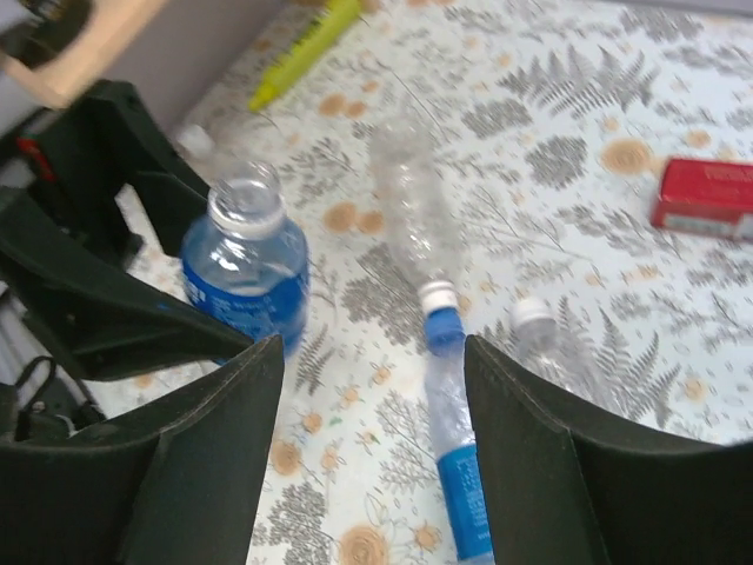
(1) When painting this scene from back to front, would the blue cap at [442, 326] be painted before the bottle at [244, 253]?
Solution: Yes
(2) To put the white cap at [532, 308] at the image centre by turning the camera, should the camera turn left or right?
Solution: Right
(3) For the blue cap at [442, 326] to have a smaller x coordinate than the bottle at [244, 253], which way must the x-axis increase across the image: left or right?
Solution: Left
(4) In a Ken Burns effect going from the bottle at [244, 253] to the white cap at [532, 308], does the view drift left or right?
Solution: Right
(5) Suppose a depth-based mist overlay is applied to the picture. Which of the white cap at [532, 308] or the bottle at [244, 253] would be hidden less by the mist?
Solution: The bottle
